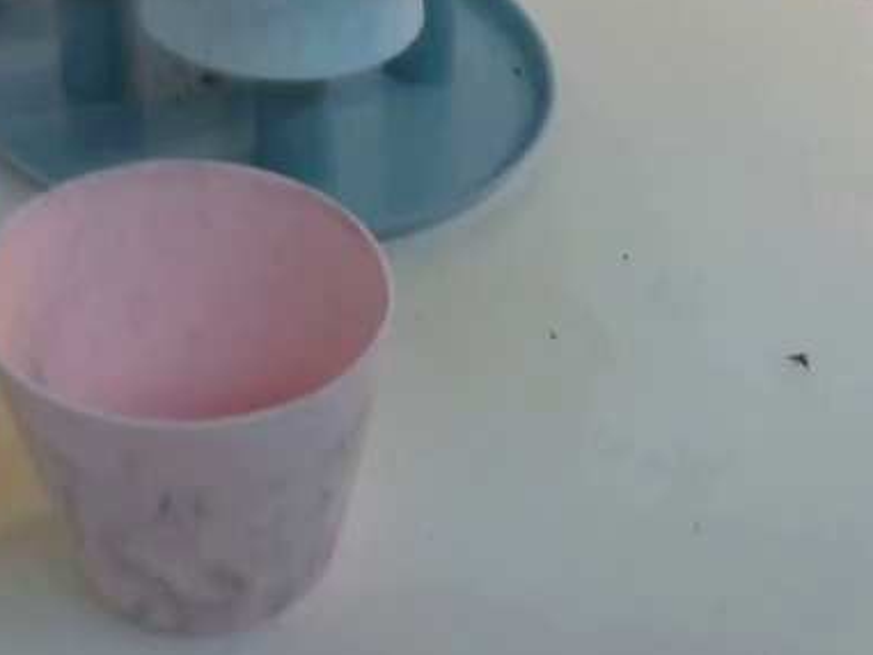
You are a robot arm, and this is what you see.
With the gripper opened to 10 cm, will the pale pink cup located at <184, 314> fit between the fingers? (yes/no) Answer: yes
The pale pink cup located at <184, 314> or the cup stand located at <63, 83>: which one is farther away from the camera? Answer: the cup stand
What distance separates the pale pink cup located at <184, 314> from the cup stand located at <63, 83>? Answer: 164 mm
